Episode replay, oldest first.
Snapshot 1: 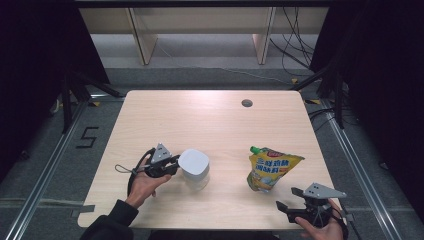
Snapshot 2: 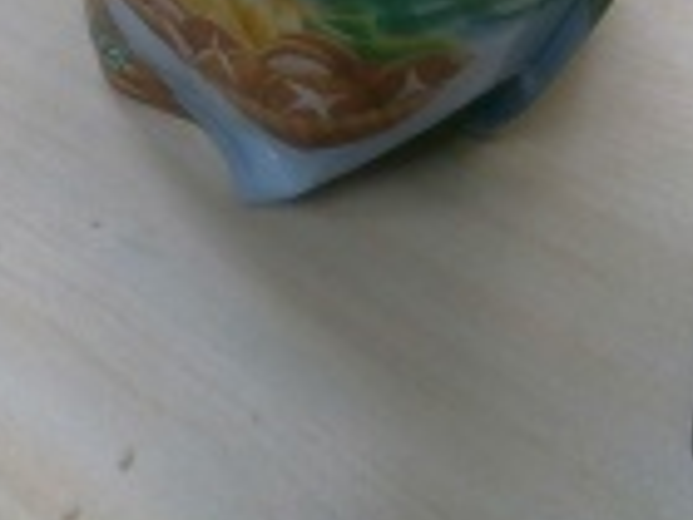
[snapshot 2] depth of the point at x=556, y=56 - 14.7 centimeters
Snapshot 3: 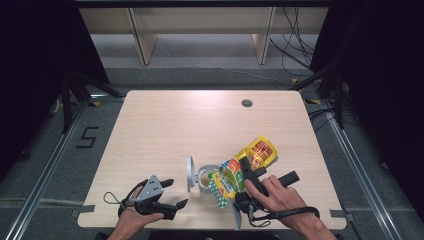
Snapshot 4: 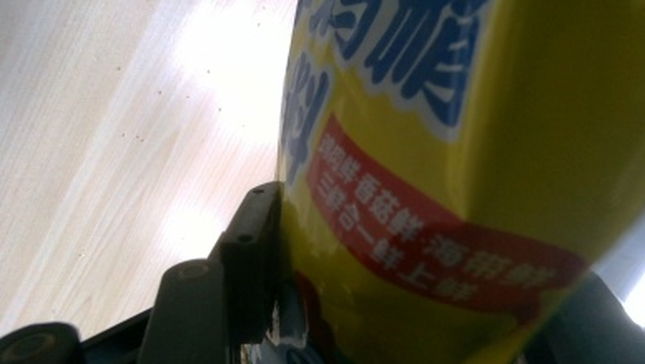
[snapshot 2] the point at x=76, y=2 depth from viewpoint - 18.7 centimeters
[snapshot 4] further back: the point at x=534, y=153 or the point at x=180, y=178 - the point at x=180, y=178
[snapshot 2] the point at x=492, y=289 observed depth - 14.9 centimeters
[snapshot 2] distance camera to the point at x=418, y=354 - 14.4 centimeters
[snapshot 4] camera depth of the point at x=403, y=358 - 6.1 centimeters
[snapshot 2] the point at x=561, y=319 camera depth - 14.6 centimeters
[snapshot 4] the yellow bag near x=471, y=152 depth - 4.5 centimeters
